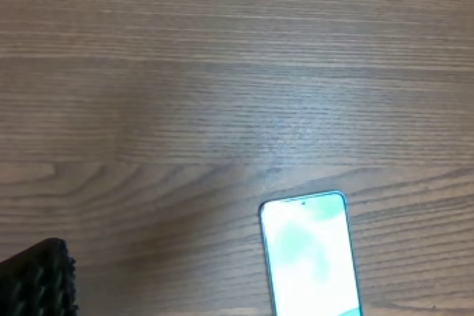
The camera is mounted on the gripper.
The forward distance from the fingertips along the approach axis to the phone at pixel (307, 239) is 8.8 inches.
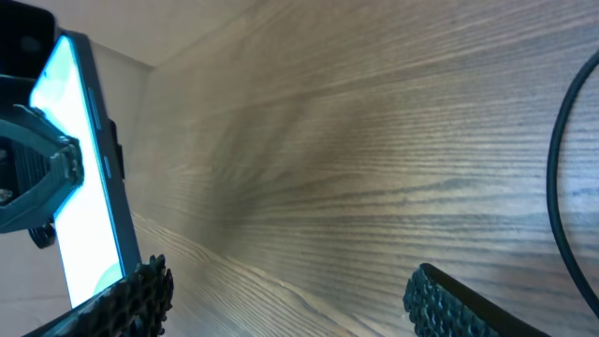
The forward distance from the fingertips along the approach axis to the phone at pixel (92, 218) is 1.8 inches.
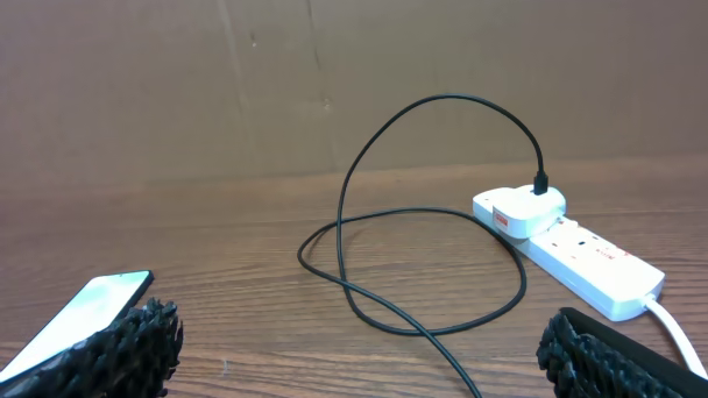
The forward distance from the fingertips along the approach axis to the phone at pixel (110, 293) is 9.8 inches.
